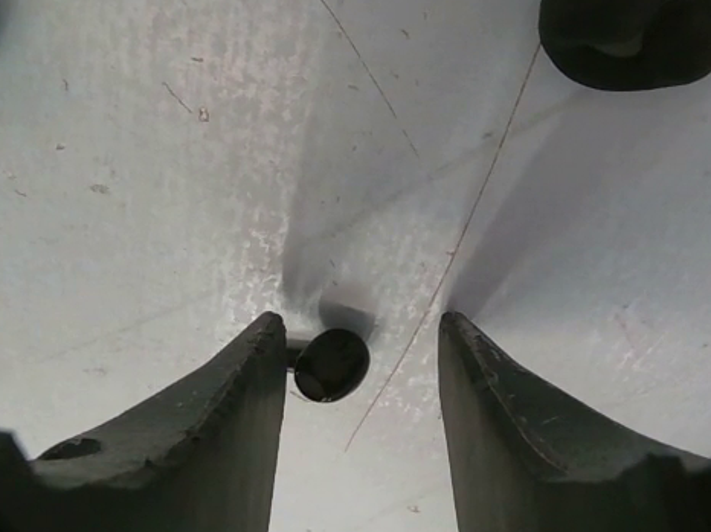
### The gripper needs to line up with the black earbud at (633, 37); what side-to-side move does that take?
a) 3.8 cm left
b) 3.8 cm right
b

